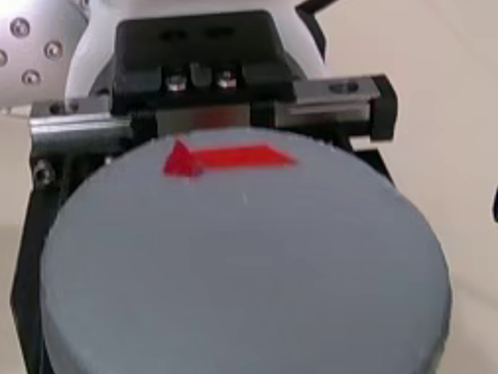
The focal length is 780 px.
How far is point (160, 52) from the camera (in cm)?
16.4
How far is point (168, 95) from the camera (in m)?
0.153
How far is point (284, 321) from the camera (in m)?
0.081
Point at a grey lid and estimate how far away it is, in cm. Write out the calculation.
Location: (249, 317)
Edge pixels: (42, 305), (449, 305)
Span in the image = 449 - 42 = 407 px
Real span: about 4.6 cm
Distance = focal length * real span / span in the image = 780 * 4.6 / 407 = 8.8 cm
